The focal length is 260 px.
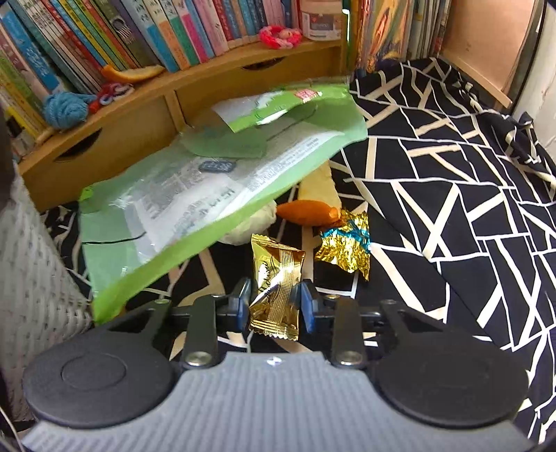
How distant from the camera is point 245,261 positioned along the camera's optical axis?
0.201 metres

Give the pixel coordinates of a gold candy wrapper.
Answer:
(276,292)

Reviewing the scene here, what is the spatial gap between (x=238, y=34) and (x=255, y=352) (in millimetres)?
337

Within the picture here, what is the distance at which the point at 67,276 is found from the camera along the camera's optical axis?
0.547 ft

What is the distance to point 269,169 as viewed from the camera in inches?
7.65

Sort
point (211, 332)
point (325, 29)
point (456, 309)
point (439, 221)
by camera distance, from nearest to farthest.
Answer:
point (211, 332), point (456, 309), point (439, 221), point (325, 29)

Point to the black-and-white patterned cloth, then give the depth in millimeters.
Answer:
[451, 208], 214 millimeters

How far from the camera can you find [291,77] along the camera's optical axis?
298 millimetres

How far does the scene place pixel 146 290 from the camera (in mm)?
187

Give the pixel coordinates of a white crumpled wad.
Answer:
(253, 222)

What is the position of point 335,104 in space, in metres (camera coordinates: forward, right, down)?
(0.200, 0.051, -0.099)

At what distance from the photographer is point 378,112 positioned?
303 mm

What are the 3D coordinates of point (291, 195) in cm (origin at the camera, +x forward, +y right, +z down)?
(23.8, 1.5, -2.4)

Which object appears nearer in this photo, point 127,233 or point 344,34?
point 127,233

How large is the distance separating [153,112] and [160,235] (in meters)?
0.142

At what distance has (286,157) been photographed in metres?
0.194

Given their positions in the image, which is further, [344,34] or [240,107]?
[344,34]

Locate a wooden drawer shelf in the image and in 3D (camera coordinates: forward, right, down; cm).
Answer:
[138, 118], at (23.8, -14.8, -11.3)

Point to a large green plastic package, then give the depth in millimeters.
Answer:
(208, 181), 222 millimeters

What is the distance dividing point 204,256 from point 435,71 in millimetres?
445

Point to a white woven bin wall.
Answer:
(35, 278)

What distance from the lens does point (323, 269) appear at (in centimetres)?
19.2

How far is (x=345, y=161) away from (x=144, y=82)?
24.1 cm
